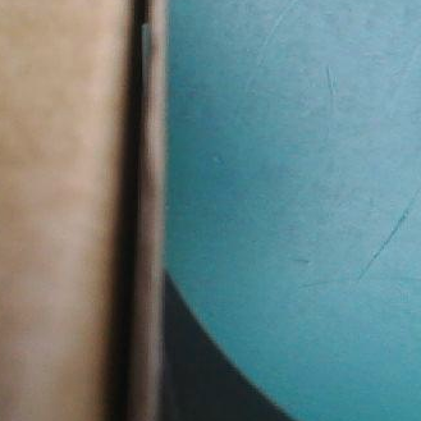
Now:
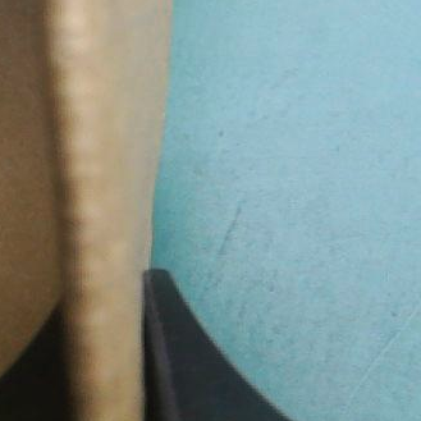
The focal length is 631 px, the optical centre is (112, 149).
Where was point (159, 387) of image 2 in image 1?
on the gripper
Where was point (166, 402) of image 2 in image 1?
on the gripper
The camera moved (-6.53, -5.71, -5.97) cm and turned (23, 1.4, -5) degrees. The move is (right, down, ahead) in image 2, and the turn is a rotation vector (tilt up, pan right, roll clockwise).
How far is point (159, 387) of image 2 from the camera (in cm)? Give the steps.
Same point in image 1: it moves with the camera, so can't triangulate
Estimated depth: about 8.0 cm
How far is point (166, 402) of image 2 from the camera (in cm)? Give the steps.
Same point in image 1: it moves with the camera, so can't triangulate
Estimated depth: about 7.6 cm
